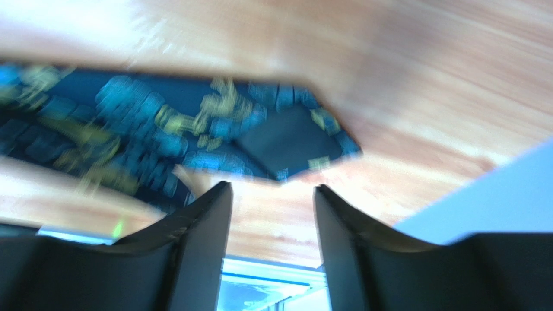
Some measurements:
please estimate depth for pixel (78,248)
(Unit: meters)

Around 0.039 m.

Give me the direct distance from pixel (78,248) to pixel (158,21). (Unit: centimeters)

That's roughly 9.0 cm.

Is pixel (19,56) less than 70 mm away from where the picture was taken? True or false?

False.

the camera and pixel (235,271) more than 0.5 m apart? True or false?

False.

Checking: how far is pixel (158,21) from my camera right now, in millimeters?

Approximately 102 mm.

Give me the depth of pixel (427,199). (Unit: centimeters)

Its depth is about 19.9 cm.

